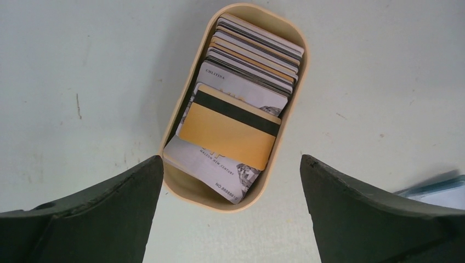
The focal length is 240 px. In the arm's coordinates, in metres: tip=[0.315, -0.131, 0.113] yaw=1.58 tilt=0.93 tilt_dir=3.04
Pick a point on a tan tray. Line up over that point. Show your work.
Tan tray: at (186, 187)
Where the gripper would land: (221, 154)
Gap right in the image: about -0.032 m
Gap up in the image: about -0.032 m
Image right, in the arm's axes = (cos(yaw), sin(yaw)) = (cos(1.58), sin(1.58)) = (-0.009, 1.000)
Image up, in the arm's axes = (-sin(yaw), cos(yaw)) = (-1.000, -0.009)
Move = gap right * image right + gap up * image up = -0.032 * (-0.009, 1.000) + (-0.032) * (-1.000, -0.009) = (0.032, -0.032) m
New position = tip + move = (0.315, -0.131) + (0.032, -0.032) = (0.347, -0.163) m
Distance to move = sqrt(0.032^2 + (-0.032)^2) = 0.045 m
Lined up to begin with (within 0.02 m)? 0.045 >= 0.02, so no
